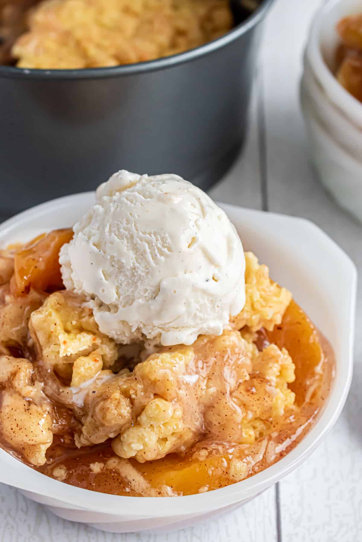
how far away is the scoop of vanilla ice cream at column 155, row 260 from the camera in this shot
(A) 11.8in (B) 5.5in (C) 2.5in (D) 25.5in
(A) 11.8in

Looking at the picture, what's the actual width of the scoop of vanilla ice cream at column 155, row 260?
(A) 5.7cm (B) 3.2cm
(A) 5.7cm

